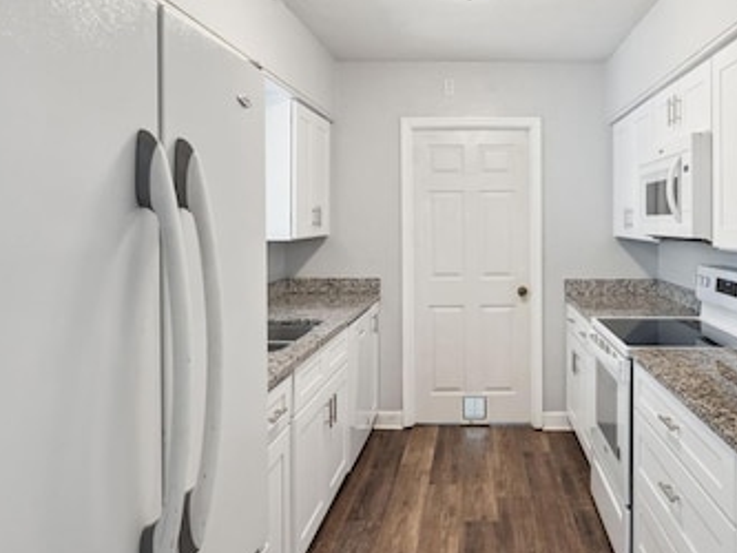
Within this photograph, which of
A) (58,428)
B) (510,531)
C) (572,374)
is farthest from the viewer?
(572,374)

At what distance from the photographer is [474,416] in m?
4.27

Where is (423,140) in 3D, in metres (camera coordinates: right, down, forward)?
(0.39, -0.93, 4.18)

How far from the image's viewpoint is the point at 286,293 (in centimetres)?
425

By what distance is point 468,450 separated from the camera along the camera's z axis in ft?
12.7

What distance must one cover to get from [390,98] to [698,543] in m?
3.28

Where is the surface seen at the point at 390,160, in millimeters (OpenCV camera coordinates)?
(171, -792, 4219)

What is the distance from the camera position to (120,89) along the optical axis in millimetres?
857

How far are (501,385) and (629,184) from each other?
64.7 inches

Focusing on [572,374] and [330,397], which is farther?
[572,374]

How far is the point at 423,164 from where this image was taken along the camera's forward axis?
420 centimetres

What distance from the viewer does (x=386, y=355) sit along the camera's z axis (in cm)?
434

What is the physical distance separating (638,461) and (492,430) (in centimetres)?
196

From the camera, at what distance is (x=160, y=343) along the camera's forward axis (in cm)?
96

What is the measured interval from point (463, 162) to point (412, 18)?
117 cm

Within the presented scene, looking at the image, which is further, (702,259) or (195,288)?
(702,259)

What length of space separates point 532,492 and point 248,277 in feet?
8.04

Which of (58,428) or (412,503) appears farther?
(412,503)

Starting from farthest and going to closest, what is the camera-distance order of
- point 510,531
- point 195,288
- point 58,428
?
1. point 510,531
2. point 195,288
3. point 58,428

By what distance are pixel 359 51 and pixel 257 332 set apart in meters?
3.02

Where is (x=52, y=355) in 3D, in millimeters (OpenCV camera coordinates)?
(-328, 80, 761)

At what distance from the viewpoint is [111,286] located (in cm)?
84

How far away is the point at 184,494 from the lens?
0.93 m
